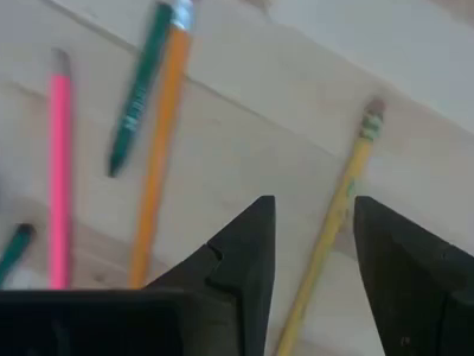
How far is the yellow pencil at (371, 124) laterally from where the fingertips are (m)? Count left as positive.
-0.035
How much more must the gripper move forward for its fingers to be level with the yellow pencil at (371, 124) (m)?
0.088
How far does the arm still need to advance before the fingertips are even with the orange pencil at (179, 40) (m)?
0.091
Estimate the left/right move needed to align the gripper with the orange pencil at (179, 40). Use m. Positive means left.
+0.058
